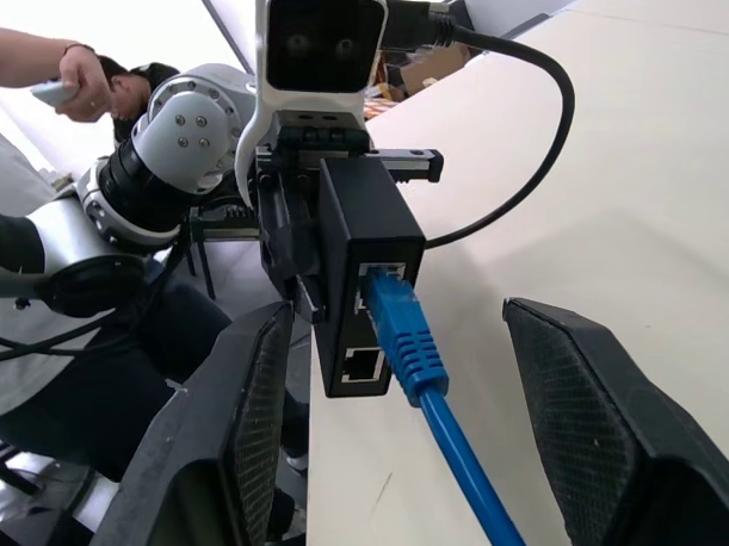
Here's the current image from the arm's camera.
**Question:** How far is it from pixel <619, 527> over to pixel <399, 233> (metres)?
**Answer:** Around 0.081 metres.

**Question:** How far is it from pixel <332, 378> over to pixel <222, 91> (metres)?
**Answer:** Around 0.179 metres.

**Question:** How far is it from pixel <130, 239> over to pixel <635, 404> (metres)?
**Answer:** Around 0.302 metres.

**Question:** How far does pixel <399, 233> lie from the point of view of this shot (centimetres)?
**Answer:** Around 12.6 centimetres.

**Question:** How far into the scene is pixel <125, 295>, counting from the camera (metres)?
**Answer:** Around 0.315 metres.

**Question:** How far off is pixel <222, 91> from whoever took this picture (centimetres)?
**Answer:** Around 25.1 centimetres.

